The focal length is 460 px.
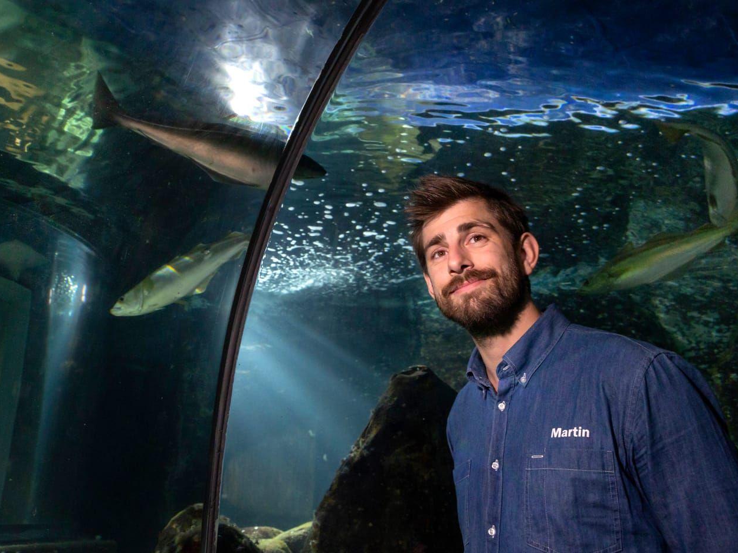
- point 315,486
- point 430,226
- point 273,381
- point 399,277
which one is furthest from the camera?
point 273,381

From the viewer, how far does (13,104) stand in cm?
168

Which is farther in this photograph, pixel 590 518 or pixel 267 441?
pixel 267 441

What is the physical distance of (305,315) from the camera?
97.3 ft

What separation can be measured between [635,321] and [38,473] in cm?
1584

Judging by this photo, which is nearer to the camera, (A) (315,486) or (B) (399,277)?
(B) (399,277)

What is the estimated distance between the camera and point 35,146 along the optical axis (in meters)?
1.77

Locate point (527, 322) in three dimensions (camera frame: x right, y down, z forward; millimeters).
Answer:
(857, 248, 2527)

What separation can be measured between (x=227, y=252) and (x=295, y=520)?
125 feet

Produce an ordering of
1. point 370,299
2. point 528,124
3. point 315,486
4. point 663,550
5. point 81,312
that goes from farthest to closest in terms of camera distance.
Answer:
point 315,486 > point 370,299 > point 528,124 > point 81,312 > point 663,550

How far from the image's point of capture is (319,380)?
2085 inches

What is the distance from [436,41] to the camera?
273 inches

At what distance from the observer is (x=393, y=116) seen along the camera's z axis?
29.7 ft

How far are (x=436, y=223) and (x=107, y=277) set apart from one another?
1716 mm

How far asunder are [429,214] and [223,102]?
1287mm

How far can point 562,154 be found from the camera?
1003 cm

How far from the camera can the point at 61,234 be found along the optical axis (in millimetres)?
1942

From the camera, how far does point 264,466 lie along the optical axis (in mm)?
36028

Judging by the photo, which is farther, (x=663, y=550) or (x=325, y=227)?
(x=325, y=227)

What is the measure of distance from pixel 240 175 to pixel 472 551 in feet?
7.05

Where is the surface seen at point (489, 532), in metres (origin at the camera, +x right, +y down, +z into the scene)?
(0.55, 1.17, 2.14)

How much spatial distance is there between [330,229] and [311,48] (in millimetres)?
13518

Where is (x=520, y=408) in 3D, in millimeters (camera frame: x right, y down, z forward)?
(722, 631, 2219)
